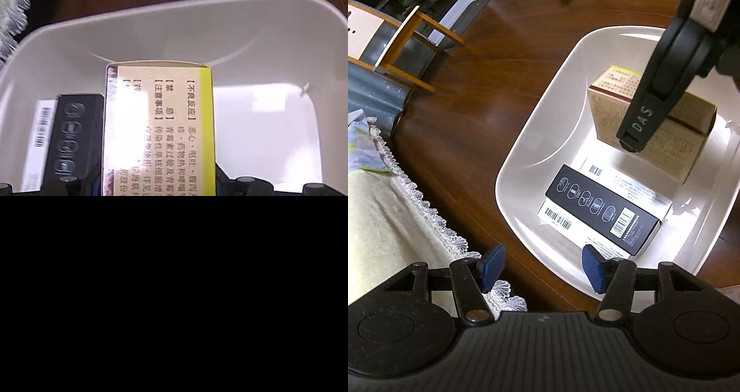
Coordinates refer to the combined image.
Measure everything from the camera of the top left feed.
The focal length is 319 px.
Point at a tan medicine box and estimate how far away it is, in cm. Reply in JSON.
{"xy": [158, 156], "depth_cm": 10.5}
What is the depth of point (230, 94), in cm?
28.2
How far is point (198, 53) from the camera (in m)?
0.262
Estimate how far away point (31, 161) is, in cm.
24.6
